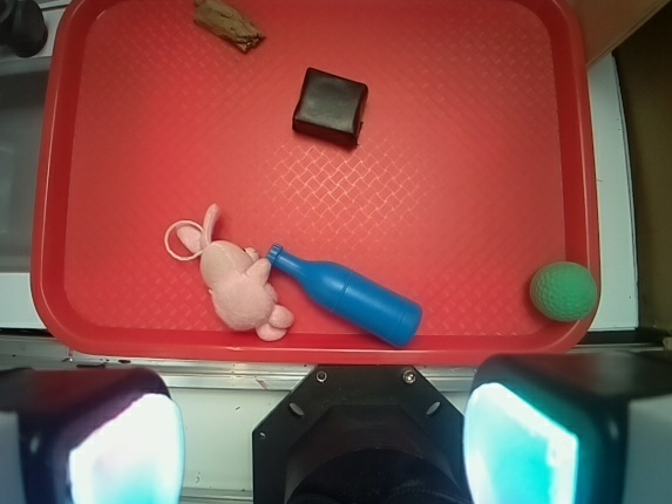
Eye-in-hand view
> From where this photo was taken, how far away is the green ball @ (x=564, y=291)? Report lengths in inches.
10.5
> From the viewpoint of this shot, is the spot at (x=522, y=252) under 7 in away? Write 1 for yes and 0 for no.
0
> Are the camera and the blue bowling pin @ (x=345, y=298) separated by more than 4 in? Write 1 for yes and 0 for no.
1
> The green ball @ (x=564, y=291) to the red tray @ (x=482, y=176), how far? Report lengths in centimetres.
10.1
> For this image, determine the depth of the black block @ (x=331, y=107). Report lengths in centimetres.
28.3
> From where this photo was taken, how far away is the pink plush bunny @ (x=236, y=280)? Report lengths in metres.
0.265
